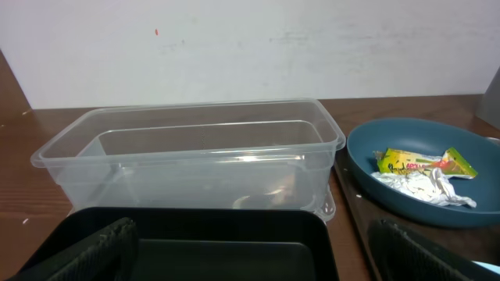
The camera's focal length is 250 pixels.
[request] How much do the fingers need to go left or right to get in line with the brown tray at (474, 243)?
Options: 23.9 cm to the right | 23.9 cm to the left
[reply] 23.9 cm to the right
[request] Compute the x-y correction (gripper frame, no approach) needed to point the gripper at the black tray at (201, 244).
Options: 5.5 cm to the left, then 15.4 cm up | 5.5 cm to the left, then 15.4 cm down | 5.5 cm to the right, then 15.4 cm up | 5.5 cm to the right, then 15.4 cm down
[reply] 5.5 cm to the left, then 15.4 cm down
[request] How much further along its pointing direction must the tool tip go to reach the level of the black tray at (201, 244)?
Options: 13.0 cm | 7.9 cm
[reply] 13.0 cm
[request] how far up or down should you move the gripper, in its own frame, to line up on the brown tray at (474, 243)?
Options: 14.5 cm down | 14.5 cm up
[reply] 14.5 cm down
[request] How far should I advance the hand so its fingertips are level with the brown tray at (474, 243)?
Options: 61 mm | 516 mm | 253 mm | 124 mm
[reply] 124 mm
